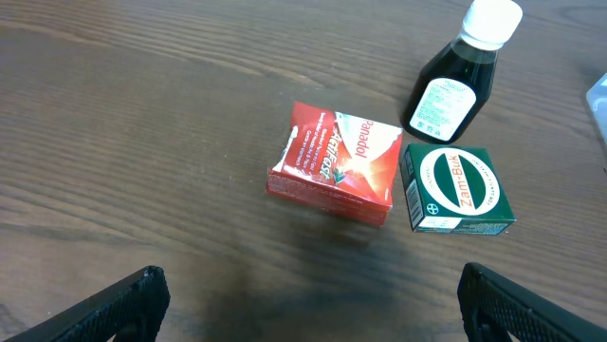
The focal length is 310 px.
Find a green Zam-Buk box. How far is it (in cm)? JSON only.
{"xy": [456, 196], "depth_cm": 21.0}
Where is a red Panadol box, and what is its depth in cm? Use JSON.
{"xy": [334, 171], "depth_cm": 20.6}
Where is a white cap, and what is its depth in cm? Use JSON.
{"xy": [494, 15], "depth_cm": 18.6}
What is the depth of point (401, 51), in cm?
34.1
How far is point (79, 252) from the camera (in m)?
0.19
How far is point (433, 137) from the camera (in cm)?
26.2
